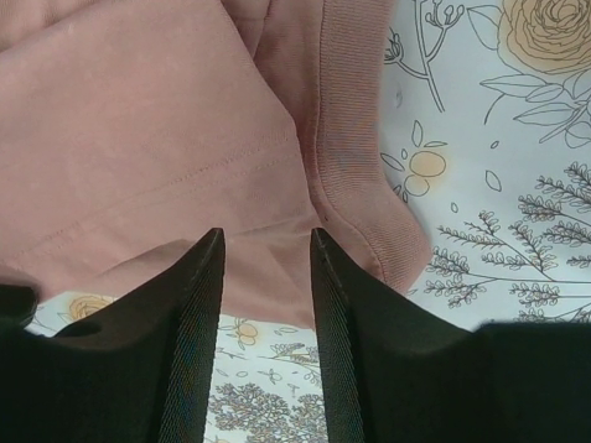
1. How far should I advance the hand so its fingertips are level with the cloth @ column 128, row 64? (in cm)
5.4 centimetres.
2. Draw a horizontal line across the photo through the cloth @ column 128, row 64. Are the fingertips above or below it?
Below.
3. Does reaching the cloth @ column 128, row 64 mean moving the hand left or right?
Left.
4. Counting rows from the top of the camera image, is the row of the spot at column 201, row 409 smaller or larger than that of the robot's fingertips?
Larger.
